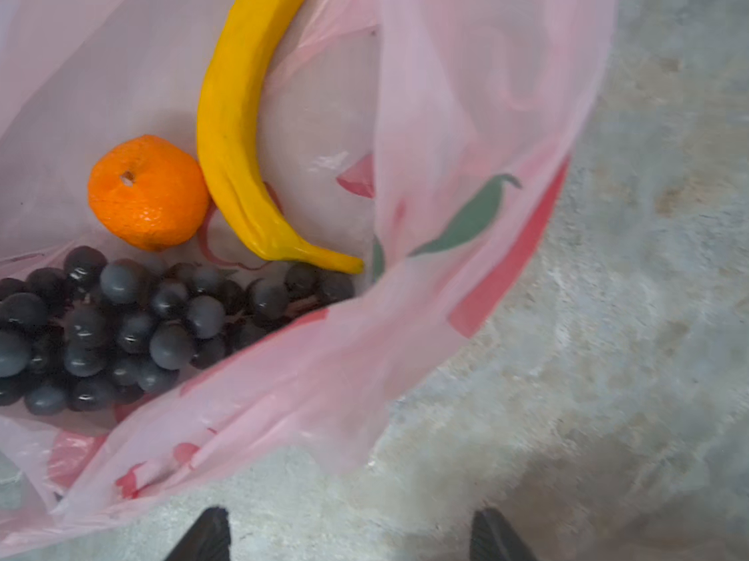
Operator: Based on this photo, does the end effector appear right of the orange at pixel 150,200? (yes/no)
Robot: Yes.
Operator: gripper goes 3 inches forward, fingertips short of the orange at pixel 150,200? (yes/no)
Robot: Yes.
Operator: Which vertical direction in the image leads the gripper away from the orange at pixel 150,200?
Robot: down
